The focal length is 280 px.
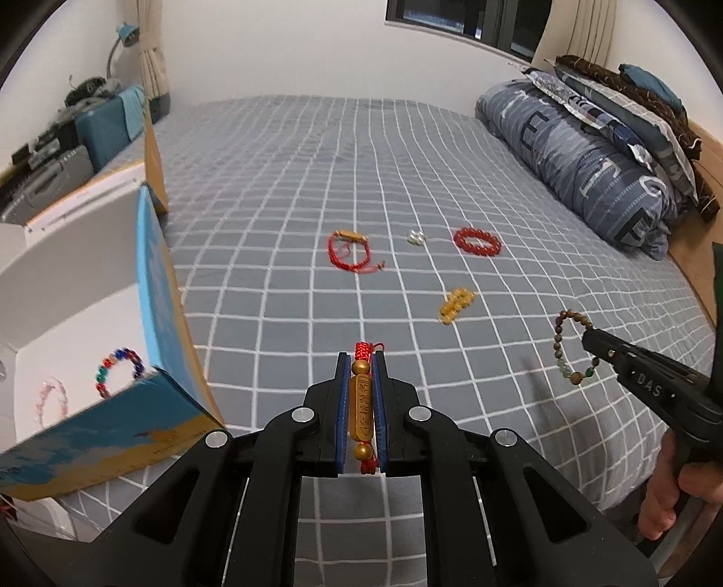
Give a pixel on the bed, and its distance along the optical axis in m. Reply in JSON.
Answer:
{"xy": [289, 252], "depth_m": 0.338}

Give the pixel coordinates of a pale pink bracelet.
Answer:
[52, 399]

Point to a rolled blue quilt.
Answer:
(583, 158)

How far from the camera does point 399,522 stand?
0.494 ft

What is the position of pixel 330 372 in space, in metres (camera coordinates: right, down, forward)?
(-0.026, 0.067, 0.239)

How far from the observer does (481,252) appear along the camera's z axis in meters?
0.381

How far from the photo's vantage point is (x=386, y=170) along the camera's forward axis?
0.582 meters

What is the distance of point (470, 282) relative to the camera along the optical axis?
0.333m

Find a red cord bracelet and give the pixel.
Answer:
[362,408]

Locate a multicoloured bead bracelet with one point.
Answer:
(118,370)

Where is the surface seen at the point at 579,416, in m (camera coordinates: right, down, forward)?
(0.239, 0.130, 0.209)

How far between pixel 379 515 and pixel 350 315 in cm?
18.9

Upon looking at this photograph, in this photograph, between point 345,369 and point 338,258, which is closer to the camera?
point 345,369

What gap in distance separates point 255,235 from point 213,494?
35.6 cm

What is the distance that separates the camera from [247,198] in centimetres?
43.3

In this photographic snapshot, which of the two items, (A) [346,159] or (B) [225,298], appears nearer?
(B) [225,298]

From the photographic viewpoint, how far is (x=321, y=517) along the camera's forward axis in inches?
5.90

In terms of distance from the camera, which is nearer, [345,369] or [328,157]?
[345,369]

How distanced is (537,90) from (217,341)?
1.228 m

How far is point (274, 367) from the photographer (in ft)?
0.773

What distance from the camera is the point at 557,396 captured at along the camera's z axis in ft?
0.754

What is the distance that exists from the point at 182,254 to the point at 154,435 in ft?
0.846

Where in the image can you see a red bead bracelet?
[477,241]
